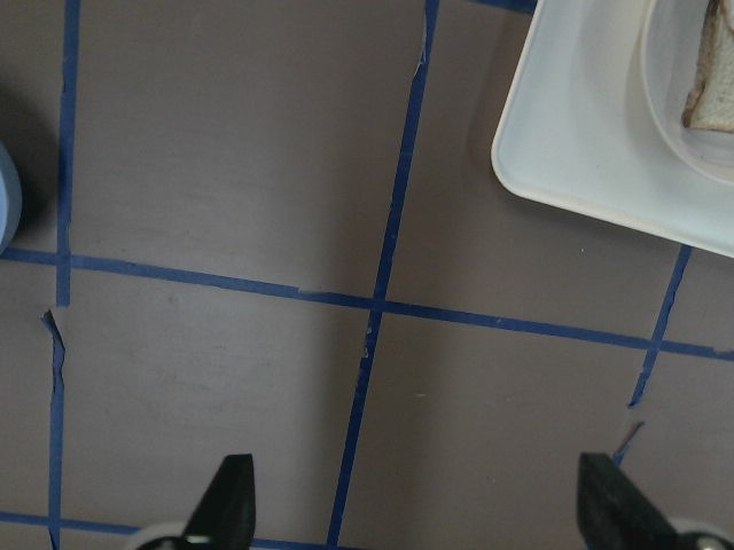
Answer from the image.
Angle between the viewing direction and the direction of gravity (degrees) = 15 deg
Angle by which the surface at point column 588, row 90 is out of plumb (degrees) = 89 deg
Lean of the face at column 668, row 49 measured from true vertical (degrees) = 87 deg
